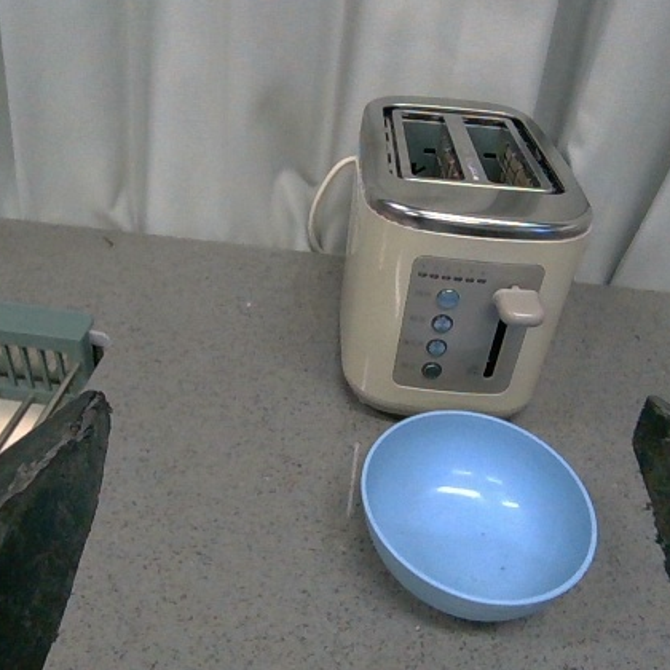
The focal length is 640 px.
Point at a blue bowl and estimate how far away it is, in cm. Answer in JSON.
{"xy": [479, 509], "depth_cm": 42.0}
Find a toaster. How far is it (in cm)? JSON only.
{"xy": [463, 248], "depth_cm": 39.7}
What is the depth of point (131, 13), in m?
0.590
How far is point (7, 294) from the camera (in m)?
0.602
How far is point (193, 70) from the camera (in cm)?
60.9
